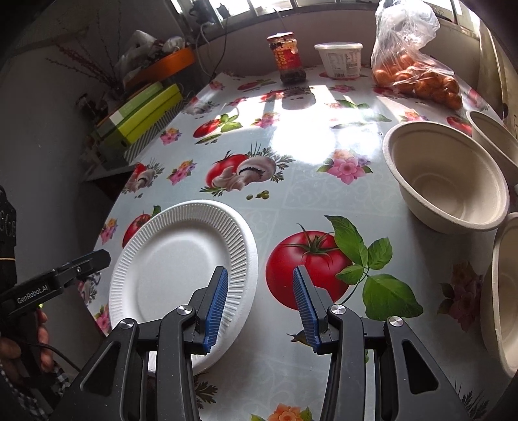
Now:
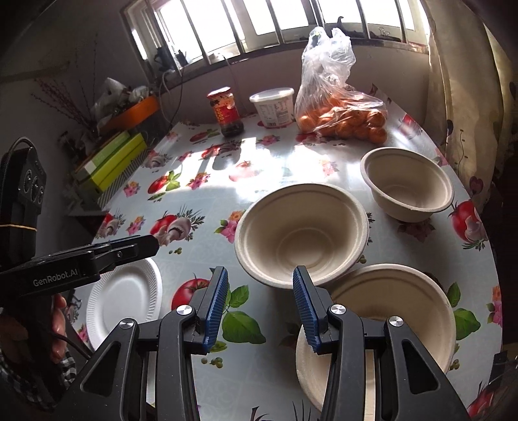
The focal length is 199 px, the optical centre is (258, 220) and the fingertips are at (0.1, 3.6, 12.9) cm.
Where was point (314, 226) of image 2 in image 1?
[437, 172]
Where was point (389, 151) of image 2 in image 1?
[478, 115]
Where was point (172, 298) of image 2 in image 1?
[266, 262]
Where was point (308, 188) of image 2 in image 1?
[432, 128]
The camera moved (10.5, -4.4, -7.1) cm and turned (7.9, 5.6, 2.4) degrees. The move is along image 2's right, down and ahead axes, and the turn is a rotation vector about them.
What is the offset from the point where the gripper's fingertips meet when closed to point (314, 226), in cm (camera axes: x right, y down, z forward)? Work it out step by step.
In image 1: (437, 172)
Lens distortion: too large to triangulate
Estimated depth ~ 23.4 cm
Right of the camera ~ 6.8 cm
Down from the camera ~ 0.8 cm
Offset = (right, down, depth) - fingertips = (6.8, 0.8, 23.4) - (0.1, 3.6, 12.9) = (6.7, -2.8, 10.5) cm
Between the fingers? no
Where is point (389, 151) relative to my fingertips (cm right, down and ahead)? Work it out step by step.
In image 1: (478, 115)
Lens distortion: too large to triangulate
Estimated depth ~ 22.8 cm
Right of the camera ~ 18.7 cm
Down from the camera ~ -9.8 cm
Offset = (right, down, depth) - fingertips = (18.7, -9.8, 22.8) - (0.1, 3.6, 12.9) = (18.6, -13.4, 9.9) cm
Between the fingers? no
